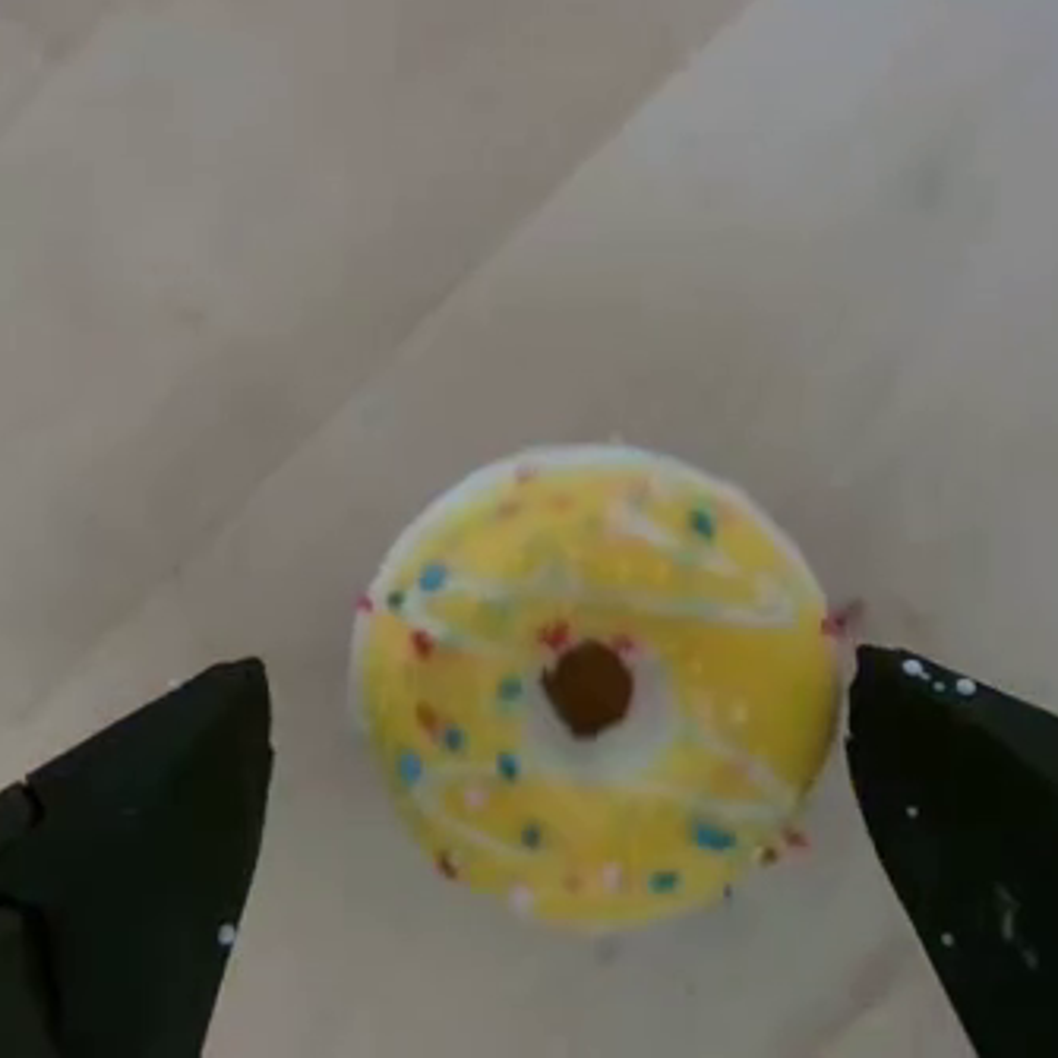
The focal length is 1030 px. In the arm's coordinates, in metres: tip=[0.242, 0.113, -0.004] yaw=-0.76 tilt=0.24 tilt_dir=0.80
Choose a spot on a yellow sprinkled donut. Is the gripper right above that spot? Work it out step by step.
Yellow sprinkled donut: pixel (595, 690)
Where the gripper would land: (548, 677)
Offset right in the picture ≈ 0.004 m
Offset up in the picture ≈ 0.000 m
Picture right, in the arm's axes = (cos(yaw), sin(yaw)) = (cos(-0.76), sin(-0.76)) = (0.725, -0.689)
Picture up, in the arm's axes = (-sin(yaw), cos(yaw)) = (0.689, 0.725)
Move = offset right × picture right + offset up × picture up = 0.004 × (0.725, -0.689) + 0.000 × (0.689, 0.725) = (0.003, -0.003) m
New position = tip + move = (0.242, 0.113) + (0.003, -0.003) = (0.245, 0.110) m
Length of the move = √(0.003² + (-0.003)²) = 0.004 m
Lined up (within 0.02 m)? 0.004 < 0.02, so yes
